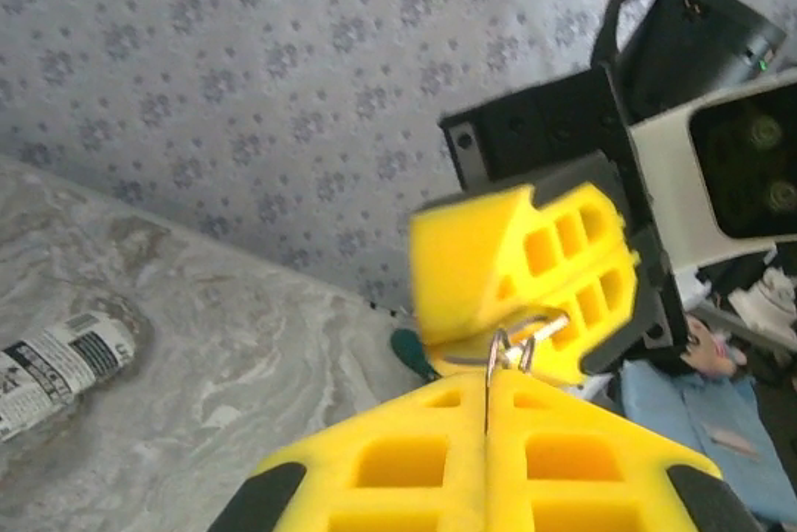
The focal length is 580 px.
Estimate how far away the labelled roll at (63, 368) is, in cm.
47.3
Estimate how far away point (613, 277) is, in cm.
15.8
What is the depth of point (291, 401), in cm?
57.3
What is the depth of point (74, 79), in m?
0.689
